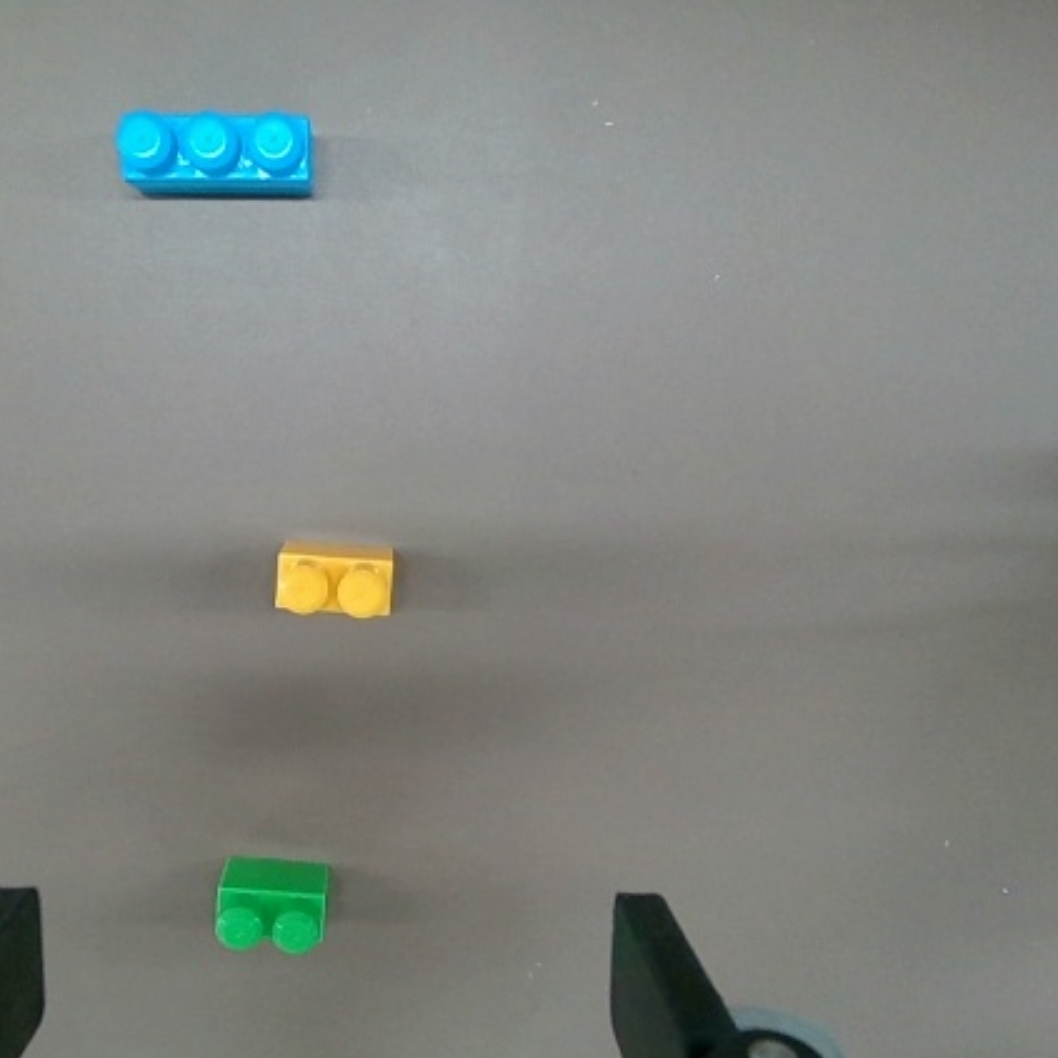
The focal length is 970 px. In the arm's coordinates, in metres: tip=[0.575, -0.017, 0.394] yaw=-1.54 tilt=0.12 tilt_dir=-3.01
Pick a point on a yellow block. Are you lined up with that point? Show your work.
Yellow block: at (321, 576)
Going straight down, the gripper lands at: (365, 509)
Error right in the picture ≈ -0.024 m
Error up in the picture ≈ -0.027 m
Picture right, in the arm's axes = (cos(yaw), sin(yaw)) = (cos(-1.54), sin(-1.54)) = (0.031, -1.000)
Picture up, in the arm's axes = (-sin(yaw), cos(yaw)) = (1.000, 0.031)
Move = error right * picture right + error up * picture up = -0.024 * (0.031, -1.000) + (-0.027) * (1.000, 0.031) = (-0.028, 0.023) m
Goal = tip + move = (0.575, -0.017) + (-0.028, 0.023) = (0.547, 0.006) m
Length of the move = sqrt((-0.028)^2 + 0.023^2) = 0.036 m
Lined up (within 0.02 m)? 0.036 >= 0.02, so no
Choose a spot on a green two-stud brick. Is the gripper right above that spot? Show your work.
Green two-stud brick: at (271, 899)
Going straight down, the gripper lands at: (365, 509)
Error right in the picture ≈ -0.061 m
Error up in the picture ≈ -0.221 m
Picture right, in the arm's axes = (cos(yaw), sin(yaw)) = (cos(-1.54), sin(-1.54)) = (0.031, -1.000)
Picture up, in the arm's axes = (-sin(yaw), cos(yaw)) = (1.000, 0.031)
Move = error right * picture right + error up * picture up = -0.061 * (0.031, -1.000) + (-0.221) * (1.000, 0.031) = (-0.223, 0.054) m
Goal = tip + move = (0.575, -0.017) + (-0.223, 0.054) = (0.352, 0.037) m
Length of the move = sqrt((-0.223)^2 + 0.054^2) = 0.229 m
Lined up (within 0.02 m)? 0.229 >= 0.02, so no
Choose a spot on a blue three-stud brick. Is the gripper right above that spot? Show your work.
Blue three-stud brick: at (171, 151)
Going straight down, the gripper lands at: (365, 509)
Error right in the picture ≈ -0.090 m
Error up in the picture ≈ 0.190 m
Picture right, in the arm's axes = (cos(yaw), sin(yaw)) = (cos(-1.54), sin(-1.54)) = (0.031, -1.000)
Picture up, in the arm's axes = (-sin(yaw), cos(yaw)) = (1.000, 0.031)
Move = error right * picture right + error up * picture up = -0.090 * (0.031, -1.000) + 0.190 * (1.000, 0.031) = (0.187, 0.096) m
Goal = tip + move = (0.575, -0.017) + (0.187, 0.096) = (0.762, 0.079) m
Length of the move = sqrt(0.187^2 + 0.096^2) = 0.210 m
Lined up (within 0.02 m)? 0.210 >= 0.02, so no
